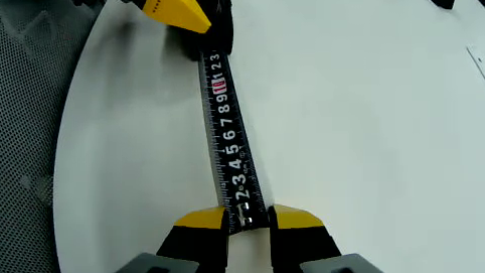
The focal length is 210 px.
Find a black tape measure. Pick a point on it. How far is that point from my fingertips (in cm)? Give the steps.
Where the fingertips would meet: pixel (248, 204), depth ≈ 12.5 cm
Black tape measure: pixel (232, 165), depth ≈ 12.5 cm
Forward = object depth − fingertip depth = 12.5 − 12.5 = 0.0 cm
Right of the fingertips ≈ -0.9 cm
Down from the fingertips ≈ -2.7 cm
Straight-line distance = √(forward² + right² + down²) = √(0.0² + (-0.9)² + (-2.7)²) = 2.8 cm
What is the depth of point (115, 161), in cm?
14.3
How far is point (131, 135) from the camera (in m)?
0.153
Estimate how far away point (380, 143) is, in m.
0.141
